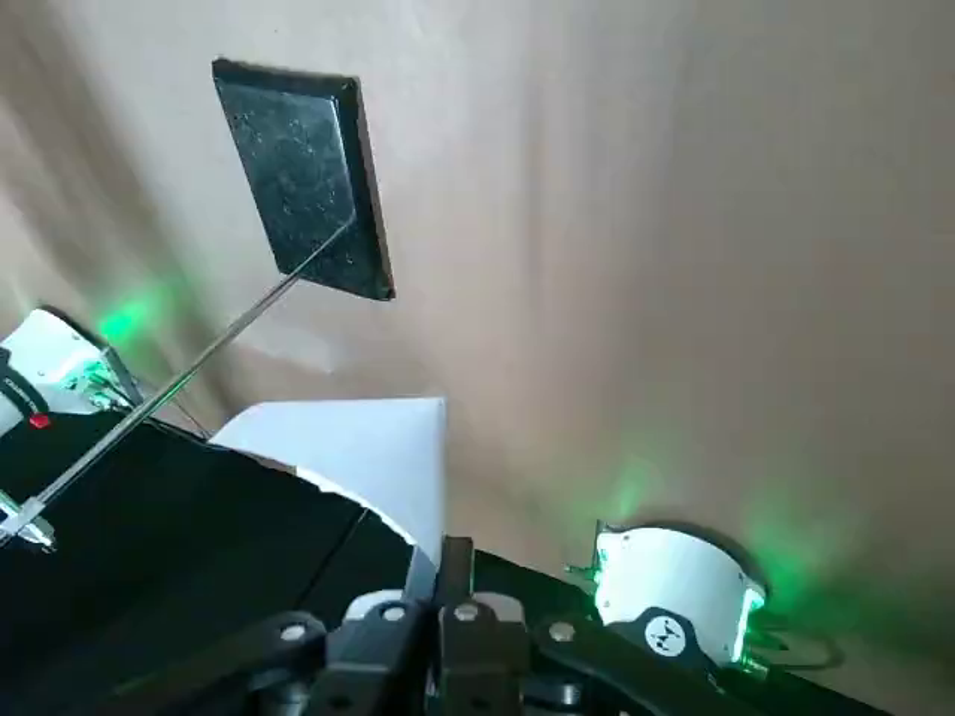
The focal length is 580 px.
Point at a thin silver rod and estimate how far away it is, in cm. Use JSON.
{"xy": [240, 324], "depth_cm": 48.9}
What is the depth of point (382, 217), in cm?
50.4
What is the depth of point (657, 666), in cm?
9.3
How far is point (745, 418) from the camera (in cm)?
48.4
